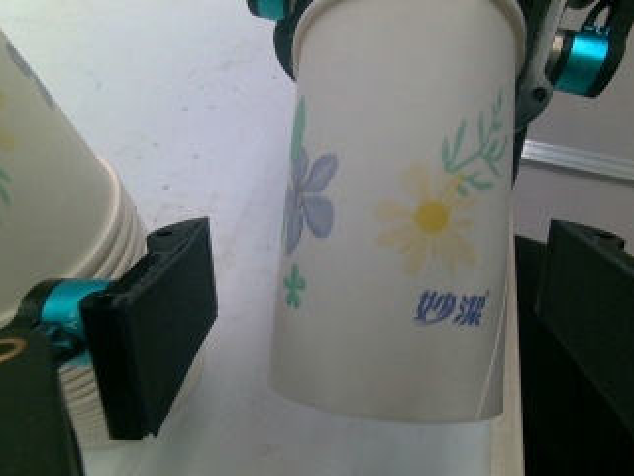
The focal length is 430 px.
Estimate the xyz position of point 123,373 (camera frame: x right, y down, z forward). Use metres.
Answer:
(-0.030, 0.021, 0.069)

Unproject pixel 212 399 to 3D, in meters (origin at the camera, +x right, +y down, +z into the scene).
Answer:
(-0.046, 0.071, 0.192)

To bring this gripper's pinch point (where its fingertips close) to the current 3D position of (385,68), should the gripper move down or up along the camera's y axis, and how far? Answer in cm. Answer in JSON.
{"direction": "up", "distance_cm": 3.5}

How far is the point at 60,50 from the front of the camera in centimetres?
38.8

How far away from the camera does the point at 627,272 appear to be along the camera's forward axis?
0.07 metres

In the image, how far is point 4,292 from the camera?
0.341 feet

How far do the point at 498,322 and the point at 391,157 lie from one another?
3.6 cm

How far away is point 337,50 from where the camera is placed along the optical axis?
0.07m

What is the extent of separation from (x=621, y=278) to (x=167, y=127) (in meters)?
0.30

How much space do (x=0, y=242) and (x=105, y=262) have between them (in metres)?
0.03

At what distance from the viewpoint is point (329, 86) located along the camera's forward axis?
0.07 metres

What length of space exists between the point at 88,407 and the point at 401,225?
0.418 feet

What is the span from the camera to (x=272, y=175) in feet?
0.91

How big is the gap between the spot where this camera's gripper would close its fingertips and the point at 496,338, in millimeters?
41

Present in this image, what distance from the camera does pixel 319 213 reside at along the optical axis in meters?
0.08

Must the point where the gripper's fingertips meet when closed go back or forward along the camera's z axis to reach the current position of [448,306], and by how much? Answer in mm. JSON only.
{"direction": "back", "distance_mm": 42}

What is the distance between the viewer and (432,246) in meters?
0.07

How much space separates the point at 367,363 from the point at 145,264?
4.6 centimetres

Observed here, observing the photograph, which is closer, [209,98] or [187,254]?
[187,254]

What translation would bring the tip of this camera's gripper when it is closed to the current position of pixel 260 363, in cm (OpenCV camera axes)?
(-4.1, 5.1, 8.8)

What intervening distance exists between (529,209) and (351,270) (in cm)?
113.3

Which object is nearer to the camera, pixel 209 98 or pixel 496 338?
pixel 496 338

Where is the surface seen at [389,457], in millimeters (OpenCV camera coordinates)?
(30, 89, 173)

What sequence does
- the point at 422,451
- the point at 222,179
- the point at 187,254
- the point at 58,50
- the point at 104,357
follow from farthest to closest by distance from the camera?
the point at 58,50 → the point at 222,179 → the point at 422,451 → the point at 187,254 → the point at 104,357

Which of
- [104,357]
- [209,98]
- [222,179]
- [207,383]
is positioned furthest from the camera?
[209,98]

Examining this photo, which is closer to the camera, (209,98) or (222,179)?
(222,179)

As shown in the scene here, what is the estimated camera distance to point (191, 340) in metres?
0.09
